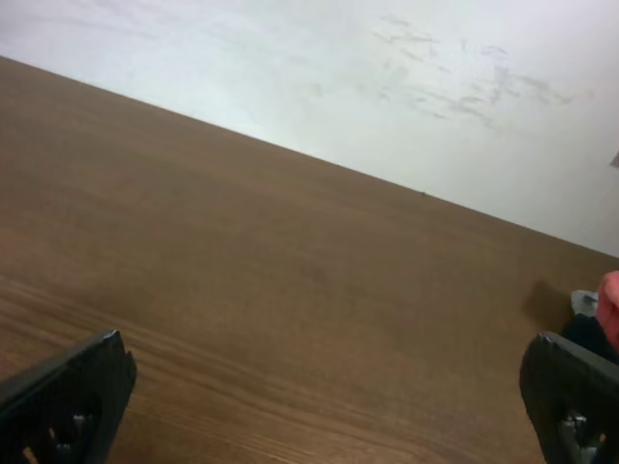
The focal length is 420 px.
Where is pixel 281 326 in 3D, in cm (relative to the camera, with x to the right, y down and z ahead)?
(-2.2, 7.5, 33.3)

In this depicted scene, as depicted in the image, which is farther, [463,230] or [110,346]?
[463,230]

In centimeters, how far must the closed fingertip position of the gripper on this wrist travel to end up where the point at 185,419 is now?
19.3

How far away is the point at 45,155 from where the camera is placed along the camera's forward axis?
17.59 inches

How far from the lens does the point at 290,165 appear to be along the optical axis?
58.2cm

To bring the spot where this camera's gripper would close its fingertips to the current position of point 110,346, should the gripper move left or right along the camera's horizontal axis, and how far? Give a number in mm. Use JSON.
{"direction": "left", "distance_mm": 46}

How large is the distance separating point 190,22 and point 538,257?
563mm

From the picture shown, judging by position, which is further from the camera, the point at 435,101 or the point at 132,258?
the point at 435,101

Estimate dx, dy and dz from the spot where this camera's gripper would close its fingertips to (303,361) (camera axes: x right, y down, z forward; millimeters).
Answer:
(-7, 61, 216)

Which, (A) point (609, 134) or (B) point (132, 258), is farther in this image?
(A) point (609, 134)

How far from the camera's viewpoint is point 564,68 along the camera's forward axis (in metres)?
0.509

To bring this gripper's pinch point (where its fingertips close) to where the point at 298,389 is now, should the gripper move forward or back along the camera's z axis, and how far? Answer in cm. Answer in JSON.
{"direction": "forward", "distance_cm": 19.5}

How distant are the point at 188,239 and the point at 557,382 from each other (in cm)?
35.3

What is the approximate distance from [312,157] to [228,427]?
0.435 m

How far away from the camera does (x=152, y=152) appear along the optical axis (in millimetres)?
512

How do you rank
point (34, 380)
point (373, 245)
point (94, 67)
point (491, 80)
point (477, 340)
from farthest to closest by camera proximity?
point (94, 67) → point (491, 80) → point (373, 245) → point (477, 340) → point (34, 380)

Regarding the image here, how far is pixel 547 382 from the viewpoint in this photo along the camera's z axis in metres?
0.085

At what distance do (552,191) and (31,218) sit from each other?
0.633m

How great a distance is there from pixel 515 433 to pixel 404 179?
1.281ft

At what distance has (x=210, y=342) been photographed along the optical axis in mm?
305

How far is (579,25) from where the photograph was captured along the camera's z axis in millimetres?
484

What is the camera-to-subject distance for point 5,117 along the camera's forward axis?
49.1 centimetres

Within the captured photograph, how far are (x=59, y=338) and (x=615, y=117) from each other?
653 millimetres

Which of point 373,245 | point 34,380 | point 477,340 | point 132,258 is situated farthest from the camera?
point 373,245

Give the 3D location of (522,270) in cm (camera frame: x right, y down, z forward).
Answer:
(26.6, 4.7, 51.0)

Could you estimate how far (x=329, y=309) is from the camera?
0.364 metres

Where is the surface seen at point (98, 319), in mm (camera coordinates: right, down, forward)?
(-147, 61, 297)
